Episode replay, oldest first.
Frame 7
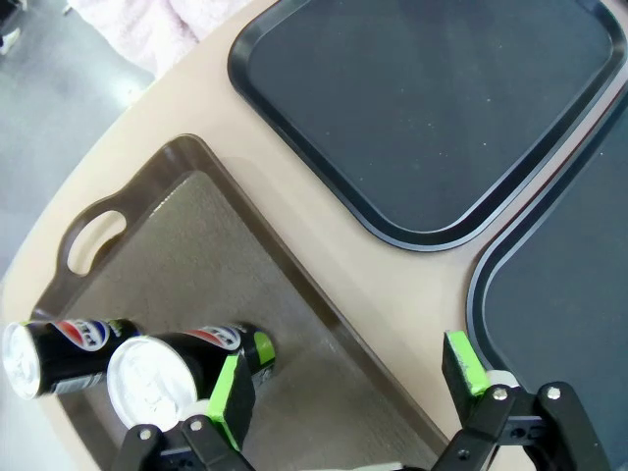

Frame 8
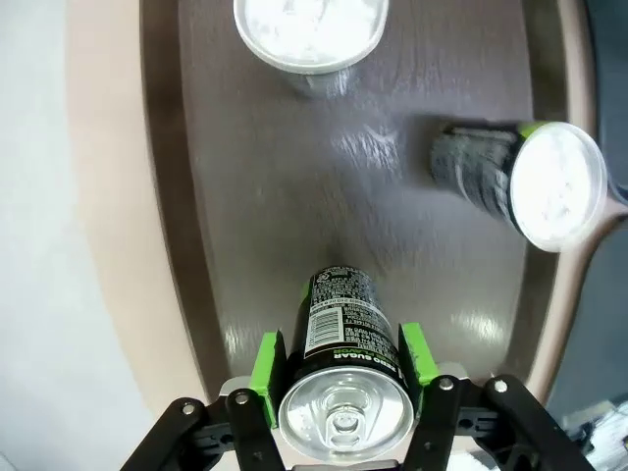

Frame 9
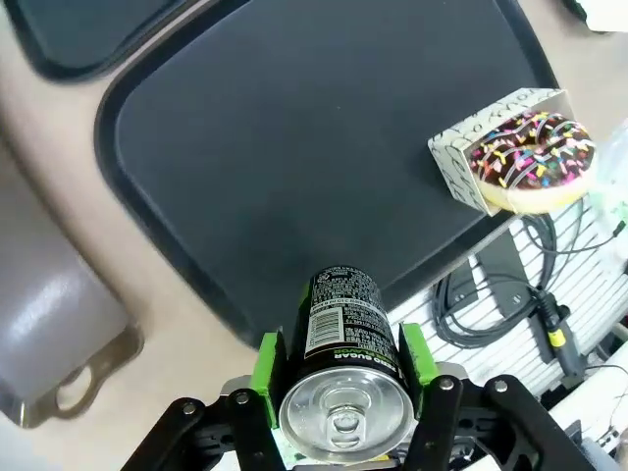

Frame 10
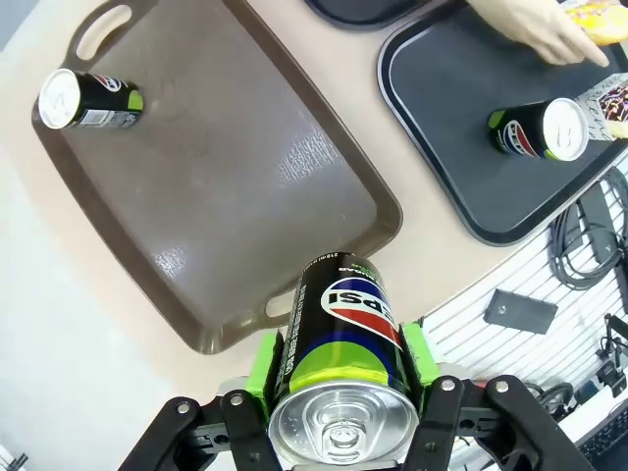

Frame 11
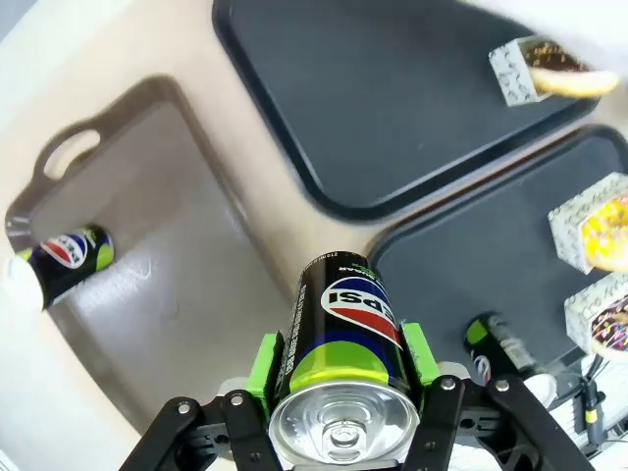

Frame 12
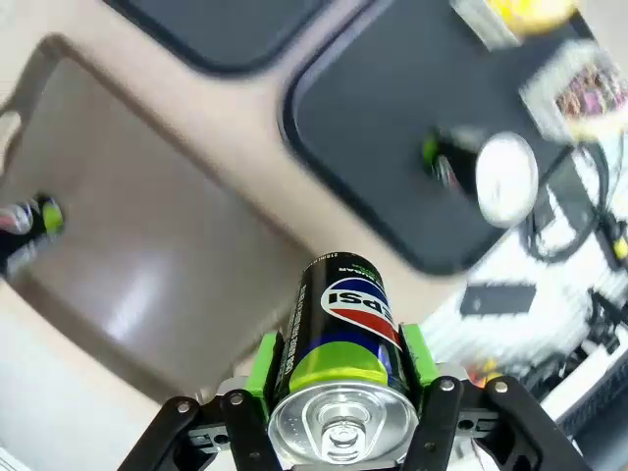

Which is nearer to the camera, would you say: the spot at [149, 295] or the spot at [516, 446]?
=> the spot at [516, 446]
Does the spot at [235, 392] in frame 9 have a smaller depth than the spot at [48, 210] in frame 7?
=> yep
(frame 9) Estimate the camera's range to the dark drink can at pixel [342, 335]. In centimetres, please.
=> 12.3 cm
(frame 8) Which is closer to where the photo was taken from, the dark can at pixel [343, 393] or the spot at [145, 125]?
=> the dark can at pixel [343, 393]
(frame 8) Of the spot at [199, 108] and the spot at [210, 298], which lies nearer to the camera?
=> the spot at [199, 108]
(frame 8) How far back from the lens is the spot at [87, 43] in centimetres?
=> 19.5 cm
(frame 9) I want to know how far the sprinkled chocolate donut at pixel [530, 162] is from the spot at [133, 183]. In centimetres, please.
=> 26.8 cm
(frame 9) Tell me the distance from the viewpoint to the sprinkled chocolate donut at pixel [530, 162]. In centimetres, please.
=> 18.5 cm
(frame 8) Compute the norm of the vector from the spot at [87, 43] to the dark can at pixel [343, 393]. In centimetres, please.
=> 29.0 cm
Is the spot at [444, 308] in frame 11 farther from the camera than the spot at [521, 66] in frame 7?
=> yep
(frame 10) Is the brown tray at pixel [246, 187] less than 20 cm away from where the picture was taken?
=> nope
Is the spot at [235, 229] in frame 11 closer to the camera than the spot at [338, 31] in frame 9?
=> nope
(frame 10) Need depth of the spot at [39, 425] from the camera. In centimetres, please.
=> 50.4 cm
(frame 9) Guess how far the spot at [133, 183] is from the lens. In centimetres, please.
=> 23.1 cm
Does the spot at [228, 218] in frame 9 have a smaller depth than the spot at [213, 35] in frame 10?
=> yep
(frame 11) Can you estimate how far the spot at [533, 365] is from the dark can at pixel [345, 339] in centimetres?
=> 22.0 cm
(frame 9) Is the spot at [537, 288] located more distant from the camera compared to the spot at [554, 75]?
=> yep
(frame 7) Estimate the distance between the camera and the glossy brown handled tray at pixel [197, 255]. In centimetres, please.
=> 26.9 cm
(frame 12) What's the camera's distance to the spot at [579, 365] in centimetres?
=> 66.0 cm
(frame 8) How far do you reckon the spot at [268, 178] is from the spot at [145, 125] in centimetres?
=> 9.1 cm
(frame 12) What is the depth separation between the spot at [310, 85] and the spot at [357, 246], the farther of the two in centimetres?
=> 6.9 cm
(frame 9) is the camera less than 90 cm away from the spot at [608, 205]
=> yep
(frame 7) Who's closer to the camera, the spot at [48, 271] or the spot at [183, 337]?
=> the spot at [183, 337]
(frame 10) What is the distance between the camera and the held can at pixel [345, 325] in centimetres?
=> 11.6 cm
